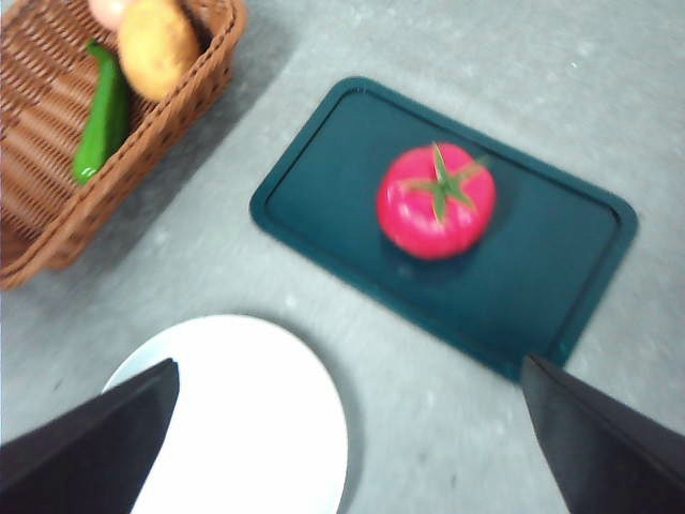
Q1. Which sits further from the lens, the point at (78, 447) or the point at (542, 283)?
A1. the point at (542, 283)

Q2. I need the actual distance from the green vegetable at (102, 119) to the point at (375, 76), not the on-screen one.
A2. about 0.228 meters

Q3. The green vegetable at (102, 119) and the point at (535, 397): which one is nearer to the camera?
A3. the point at (535, 397)

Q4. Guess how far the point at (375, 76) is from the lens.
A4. about 0.422 meters

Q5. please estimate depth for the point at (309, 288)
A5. about 0.371 meters

